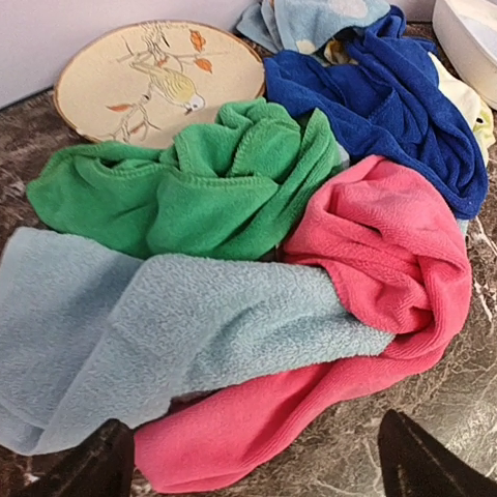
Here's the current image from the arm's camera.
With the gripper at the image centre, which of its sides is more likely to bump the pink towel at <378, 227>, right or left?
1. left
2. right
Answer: 2
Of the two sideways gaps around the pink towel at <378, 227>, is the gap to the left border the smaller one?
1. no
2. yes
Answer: 1
